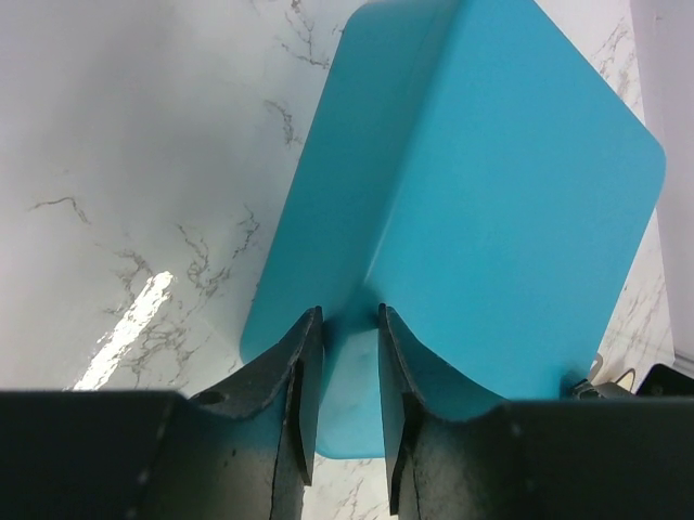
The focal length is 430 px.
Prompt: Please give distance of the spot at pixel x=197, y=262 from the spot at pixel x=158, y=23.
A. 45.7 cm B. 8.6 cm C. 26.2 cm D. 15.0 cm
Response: B. 8.6 cm

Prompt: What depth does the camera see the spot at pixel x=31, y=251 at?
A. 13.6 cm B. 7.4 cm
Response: A. 13.6 cm

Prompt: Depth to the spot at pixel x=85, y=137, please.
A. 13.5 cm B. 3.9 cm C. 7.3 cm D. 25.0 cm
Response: A. 13.5 cm

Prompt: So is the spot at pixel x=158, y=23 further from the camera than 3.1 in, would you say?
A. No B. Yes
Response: B. Yes

